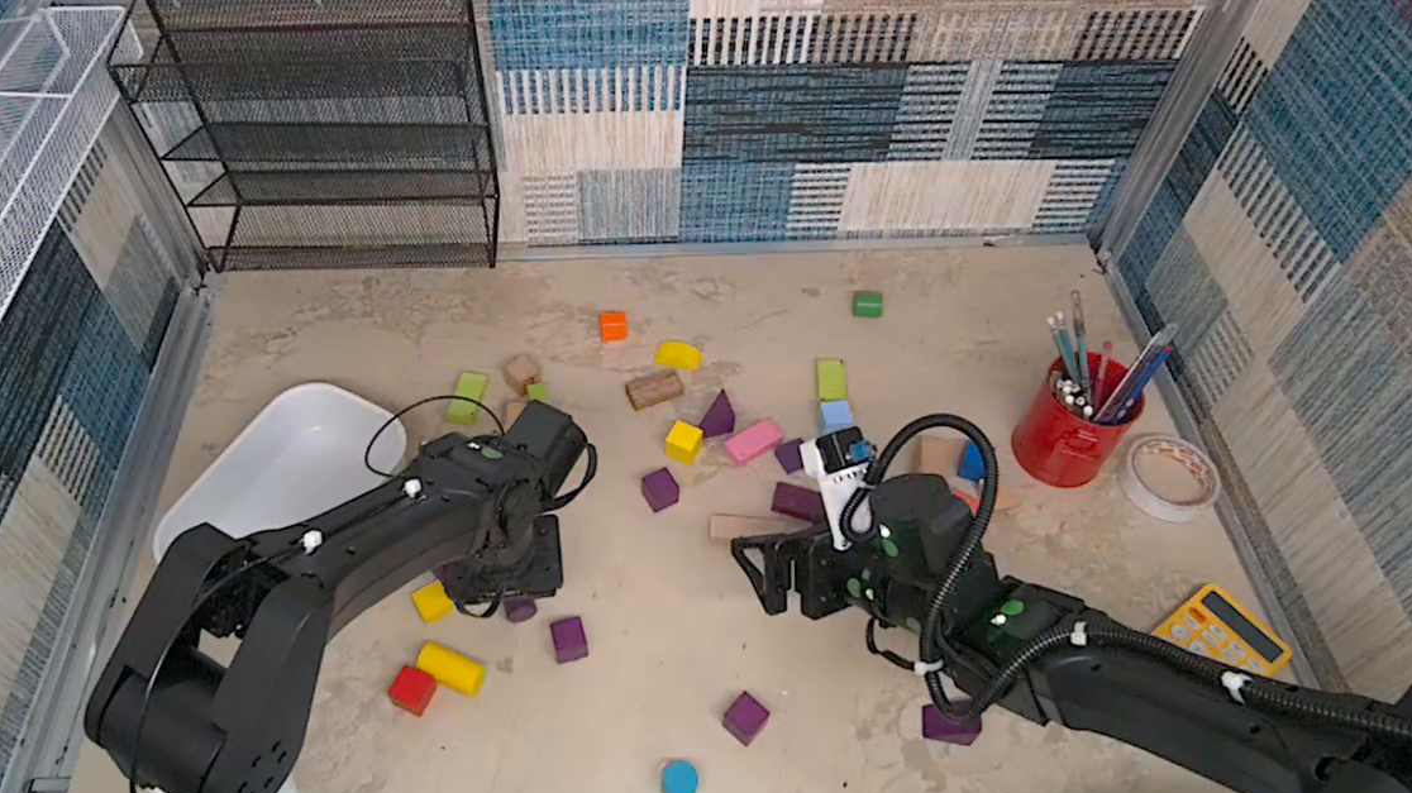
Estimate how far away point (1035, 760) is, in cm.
83.7
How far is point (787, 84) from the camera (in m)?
1.091
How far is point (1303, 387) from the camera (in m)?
0.934
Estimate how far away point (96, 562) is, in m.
1.025
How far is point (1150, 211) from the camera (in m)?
1.186
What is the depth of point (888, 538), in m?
0.677
